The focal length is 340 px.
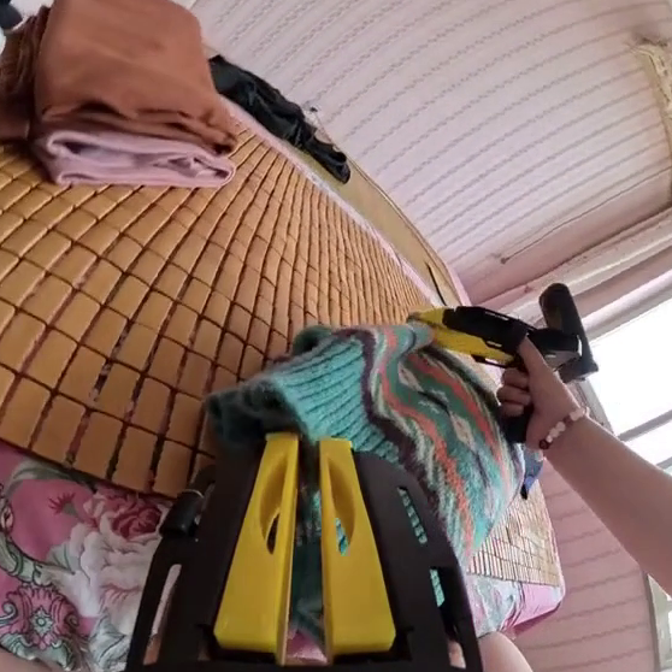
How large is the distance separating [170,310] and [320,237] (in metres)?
0.464

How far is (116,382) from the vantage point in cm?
20.5

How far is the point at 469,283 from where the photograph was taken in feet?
8.421

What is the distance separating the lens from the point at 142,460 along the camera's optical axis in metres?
0.185

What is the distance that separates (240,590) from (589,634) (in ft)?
7.160

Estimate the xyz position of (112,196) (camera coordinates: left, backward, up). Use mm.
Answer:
(225, -304, 161)

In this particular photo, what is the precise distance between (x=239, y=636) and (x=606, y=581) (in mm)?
2165

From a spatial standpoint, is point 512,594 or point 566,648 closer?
point 512,594

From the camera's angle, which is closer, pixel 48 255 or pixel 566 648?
pixel 48 255

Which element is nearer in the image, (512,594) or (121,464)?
(121,464)

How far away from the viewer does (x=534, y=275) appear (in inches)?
98.23

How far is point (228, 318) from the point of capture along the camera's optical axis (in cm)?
33.1

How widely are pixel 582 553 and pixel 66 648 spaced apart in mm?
2192

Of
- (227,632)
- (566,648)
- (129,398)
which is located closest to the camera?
(227,632)

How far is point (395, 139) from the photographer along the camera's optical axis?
1897mm

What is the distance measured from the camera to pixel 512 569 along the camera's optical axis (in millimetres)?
568

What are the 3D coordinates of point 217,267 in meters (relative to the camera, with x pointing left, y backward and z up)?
(0.129, -0.367, 0.080)

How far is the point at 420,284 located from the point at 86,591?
123.5 cm

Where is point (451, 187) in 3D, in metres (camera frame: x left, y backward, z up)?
(-0.728, -2.088, 0.989)

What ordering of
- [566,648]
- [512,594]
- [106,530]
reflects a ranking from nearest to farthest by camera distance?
[106,530] → [512,594] → [566,648]

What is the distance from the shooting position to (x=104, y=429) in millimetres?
179

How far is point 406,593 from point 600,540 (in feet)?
7.048

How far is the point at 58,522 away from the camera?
12.8 centimetres
